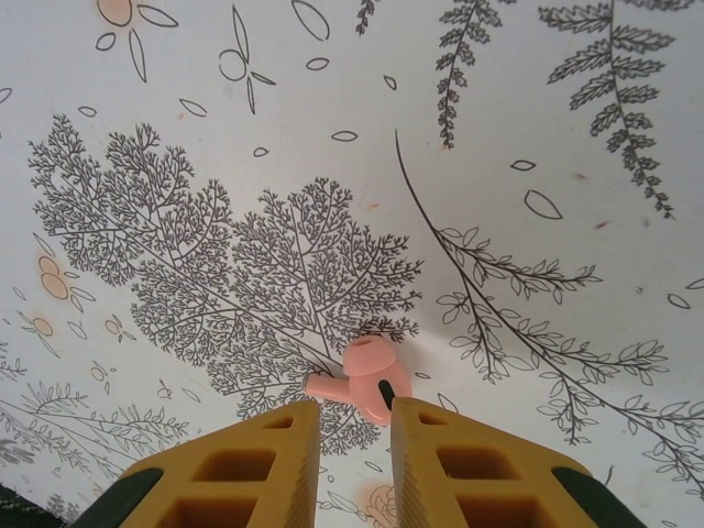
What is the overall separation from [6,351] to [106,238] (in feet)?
0.305

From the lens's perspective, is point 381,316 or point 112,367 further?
point 112,367

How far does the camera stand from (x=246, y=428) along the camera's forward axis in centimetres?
7.7

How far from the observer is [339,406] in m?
0.129

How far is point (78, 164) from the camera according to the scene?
0.121 meters

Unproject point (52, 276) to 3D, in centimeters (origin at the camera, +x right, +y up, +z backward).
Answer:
(-10.2, -0.5, -14.6)

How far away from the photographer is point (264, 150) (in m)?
0.102

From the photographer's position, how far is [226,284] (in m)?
0.123

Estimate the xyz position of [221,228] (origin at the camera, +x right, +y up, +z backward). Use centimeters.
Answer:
(-3.5, 0.9, -11.5)

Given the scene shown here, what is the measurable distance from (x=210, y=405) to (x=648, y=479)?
130mm

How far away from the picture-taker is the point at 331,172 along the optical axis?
3.88 inches

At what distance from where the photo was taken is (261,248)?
0.114 metres

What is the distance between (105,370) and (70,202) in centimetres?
6.6

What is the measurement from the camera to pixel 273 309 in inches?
4.78

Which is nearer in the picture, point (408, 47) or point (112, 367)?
point (408, 47)

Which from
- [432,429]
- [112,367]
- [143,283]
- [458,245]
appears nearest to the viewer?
[432,429]

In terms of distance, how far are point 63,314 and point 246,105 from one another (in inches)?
4.35

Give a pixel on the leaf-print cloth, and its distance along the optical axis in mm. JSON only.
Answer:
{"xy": [528, 166], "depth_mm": 85}
